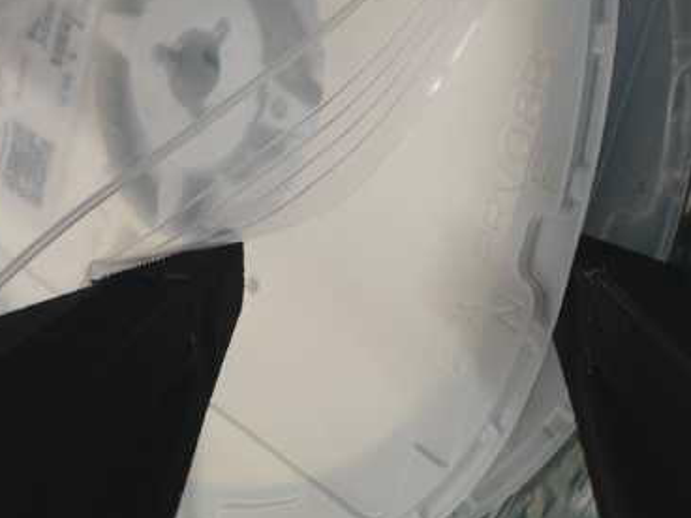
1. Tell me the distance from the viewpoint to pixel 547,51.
17.1 cm
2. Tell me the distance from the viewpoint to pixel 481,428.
17.0 cm
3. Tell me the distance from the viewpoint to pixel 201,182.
19.9 cm
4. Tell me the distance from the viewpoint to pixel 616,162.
17.1 cm
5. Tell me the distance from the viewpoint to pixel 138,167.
20.9 cm
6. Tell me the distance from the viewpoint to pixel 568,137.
17.0 cm
